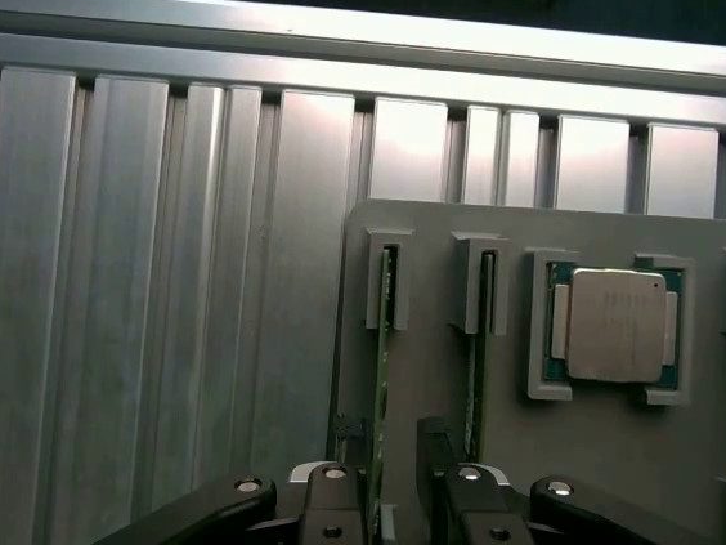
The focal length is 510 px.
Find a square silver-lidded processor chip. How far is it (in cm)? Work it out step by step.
Position in the image: (615, 305)
Edge pixels: (613, 382), (620, 271)
Apparent size = √((620 − 613)² + (382 − 271)²) = 111 px
Real size ≈ 4.2 cm
Distance from the camera = focal length × real size ÷ apparent size = 510 × 4.2 ÷ 111 = 19.3 cm
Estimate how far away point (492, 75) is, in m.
0.219
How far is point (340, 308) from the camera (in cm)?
21.2
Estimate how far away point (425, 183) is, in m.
0.215
